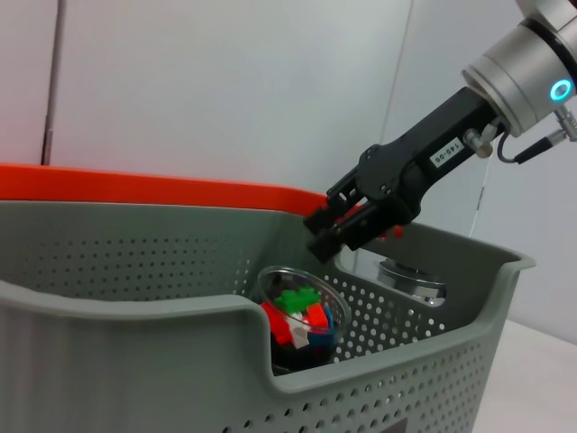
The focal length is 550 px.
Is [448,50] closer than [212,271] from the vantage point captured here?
No

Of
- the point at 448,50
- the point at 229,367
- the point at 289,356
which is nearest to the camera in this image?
the point at 229,367

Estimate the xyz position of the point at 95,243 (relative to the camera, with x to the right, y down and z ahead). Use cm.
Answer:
(-14.0, 1.7, 41.3)

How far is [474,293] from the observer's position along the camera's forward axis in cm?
41.6

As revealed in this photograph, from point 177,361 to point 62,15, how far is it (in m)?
0.297

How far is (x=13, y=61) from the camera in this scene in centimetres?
36.3

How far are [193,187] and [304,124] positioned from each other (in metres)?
0.160

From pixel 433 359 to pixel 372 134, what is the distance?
0.407 m

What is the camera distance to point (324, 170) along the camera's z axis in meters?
0.612

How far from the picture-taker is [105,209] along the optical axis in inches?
16.24

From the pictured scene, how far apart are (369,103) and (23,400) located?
54.3 cm

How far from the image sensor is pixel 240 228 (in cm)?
50.8

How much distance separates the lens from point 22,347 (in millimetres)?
154

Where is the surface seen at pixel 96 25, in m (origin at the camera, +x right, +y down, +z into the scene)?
(-0.131, -0.137, 0.390)

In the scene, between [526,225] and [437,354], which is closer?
[437,354]

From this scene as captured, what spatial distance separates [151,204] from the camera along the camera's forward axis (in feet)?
1.444

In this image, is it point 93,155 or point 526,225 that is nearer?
point 93,155

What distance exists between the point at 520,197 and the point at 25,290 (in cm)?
91.2

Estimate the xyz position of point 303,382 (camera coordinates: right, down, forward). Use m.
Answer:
(0.008, 0.063, 0.215)

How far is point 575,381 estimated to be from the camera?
0.704 metres

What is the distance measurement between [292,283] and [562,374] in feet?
1.564

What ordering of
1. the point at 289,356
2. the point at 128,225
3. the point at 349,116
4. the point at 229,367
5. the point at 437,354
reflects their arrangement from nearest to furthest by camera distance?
the point at 229,367 → the point at 437,354 → the point at 289,356 → the point at 128,225 → the point at 349,116

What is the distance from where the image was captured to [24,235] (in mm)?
375
